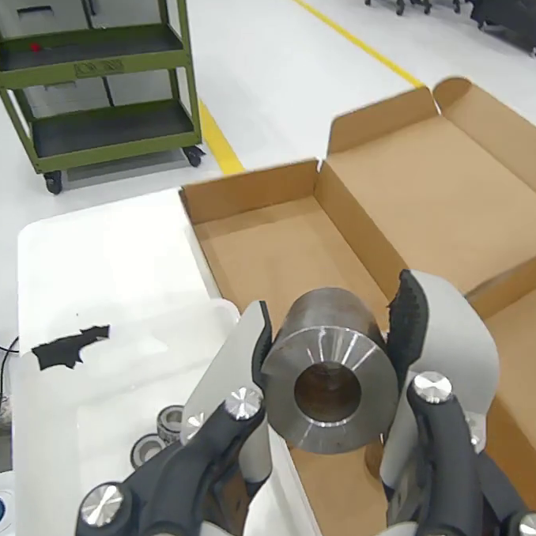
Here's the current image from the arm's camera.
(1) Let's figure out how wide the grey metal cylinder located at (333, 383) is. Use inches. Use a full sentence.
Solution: A gripper closing on the grey metal cylinder located at (333, 383) needs an opening of about 1.4 inches.
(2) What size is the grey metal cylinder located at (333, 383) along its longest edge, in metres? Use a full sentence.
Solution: Tip to tip, the grey metal cylinder located at (333, 383) measures about 0.052 metres.
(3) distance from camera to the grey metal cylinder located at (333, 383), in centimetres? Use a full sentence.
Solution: The grey metal cylinder located at (333, 383) has a depth from the camera of 11.0 centimetres.
